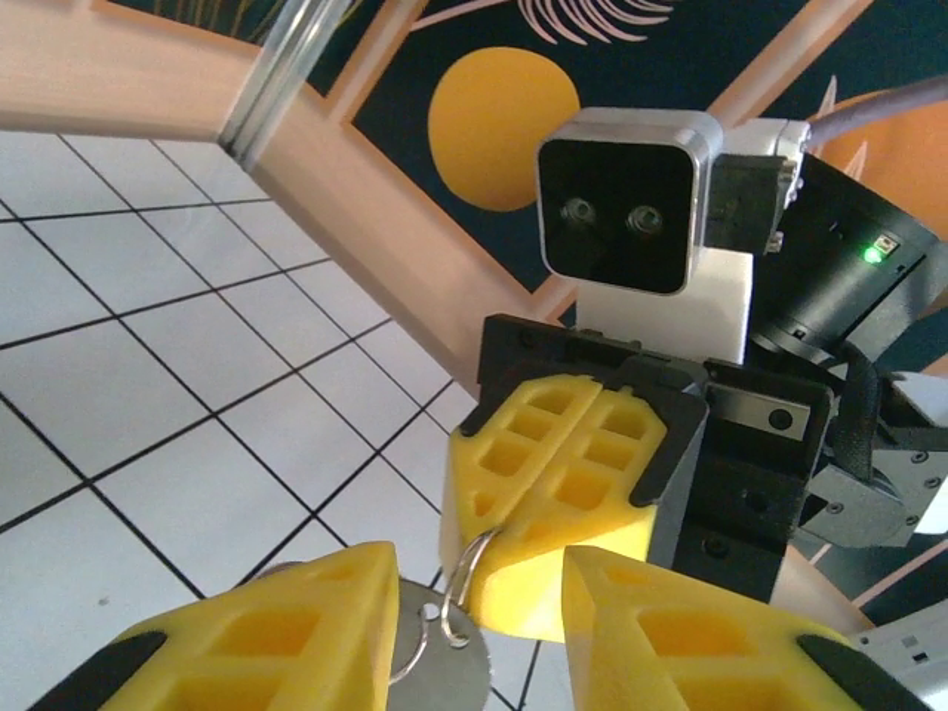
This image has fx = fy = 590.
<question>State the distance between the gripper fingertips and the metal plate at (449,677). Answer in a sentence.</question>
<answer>The Euclidean distance from the gripper fingertips to the metal plate at (449,677) is 2.8 centimetres.</answer>
